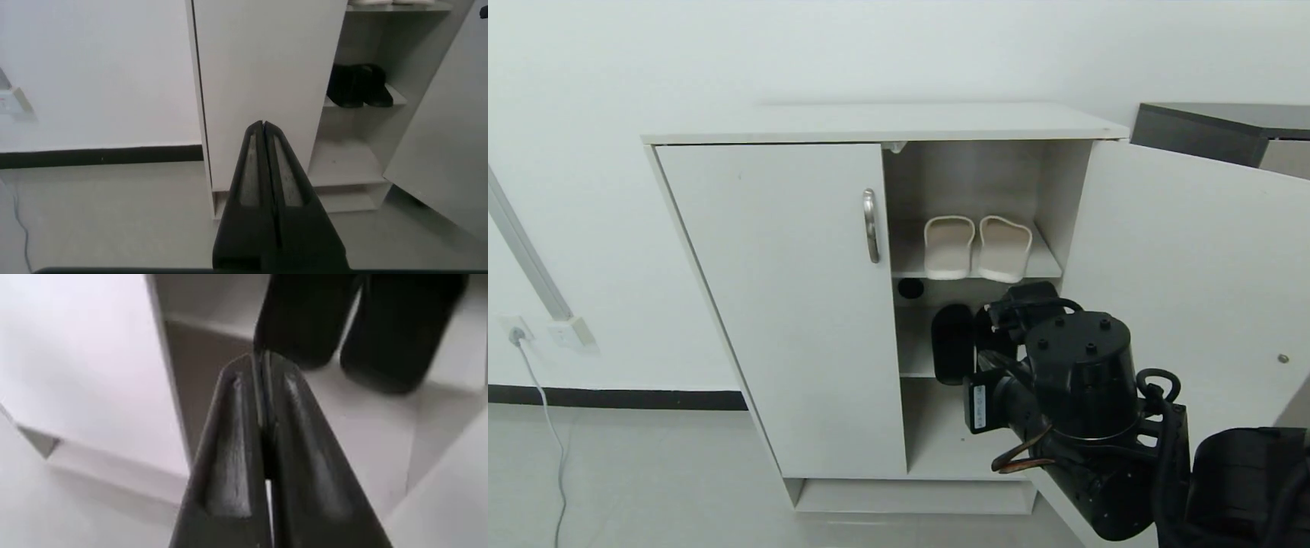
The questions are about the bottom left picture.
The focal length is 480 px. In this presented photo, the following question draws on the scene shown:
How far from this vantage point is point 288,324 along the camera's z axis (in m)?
0.425

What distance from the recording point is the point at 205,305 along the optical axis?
44.7cm

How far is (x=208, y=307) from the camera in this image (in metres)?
0.446

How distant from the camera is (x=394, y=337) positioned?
40.2 centimetres

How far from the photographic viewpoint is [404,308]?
16.03 inches

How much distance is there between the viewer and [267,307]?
0.431 m

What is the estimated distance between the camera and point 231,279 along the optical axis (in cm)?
45.9

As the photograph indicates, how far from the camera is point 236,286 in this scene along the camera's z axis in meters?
0.455

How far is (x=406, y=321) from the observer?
0.405 metres
